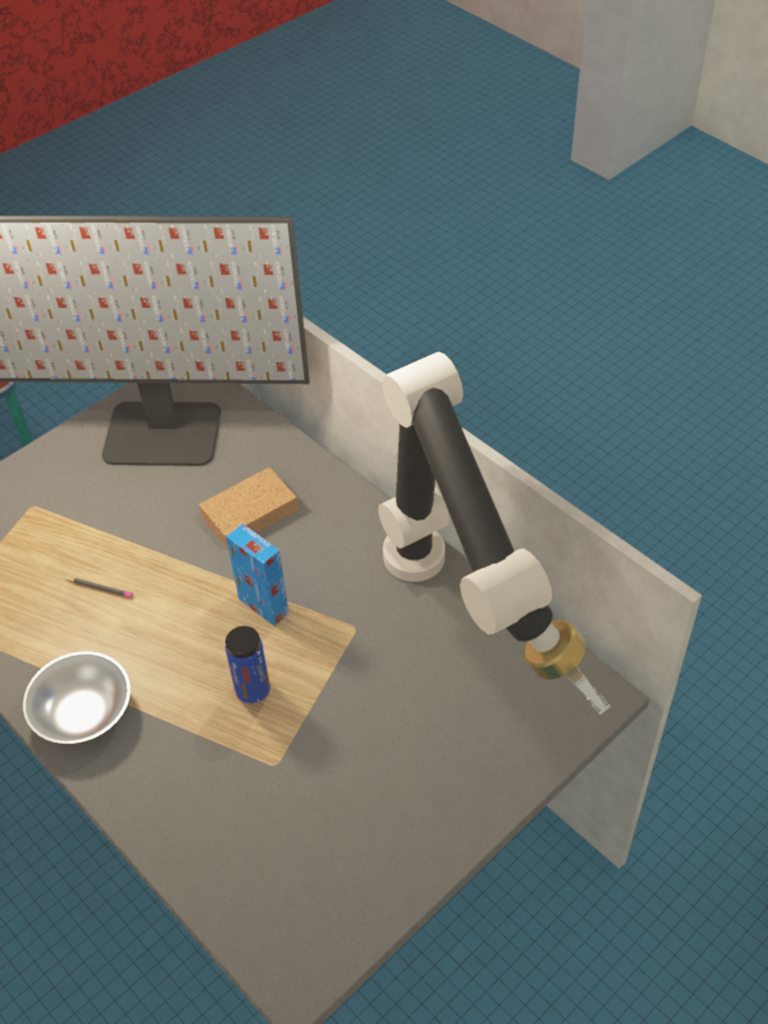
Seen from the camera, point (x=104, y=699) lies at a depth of 2.1 metres.
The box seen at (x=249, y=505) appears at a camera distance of 2.3 metres.
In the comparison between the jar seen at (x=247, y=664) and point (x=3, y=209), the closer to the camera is the jar seen at (x=247, y=664).
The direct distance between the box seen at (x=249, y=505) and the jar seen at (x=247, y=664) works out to 0.4 metres.
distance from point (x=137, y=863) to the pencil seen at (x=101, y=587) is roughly 0.5 metres
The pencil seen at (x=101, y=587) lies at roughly 2.2 metres from the camera.
